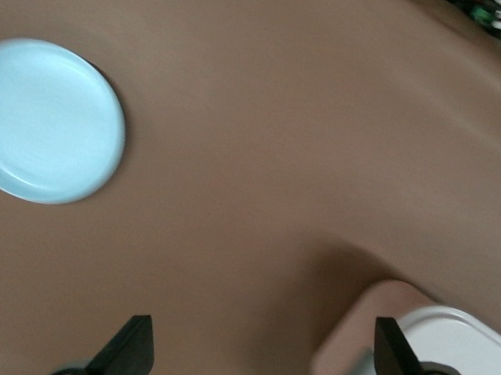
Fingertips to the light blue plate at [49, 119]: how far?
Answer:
About 425 mm
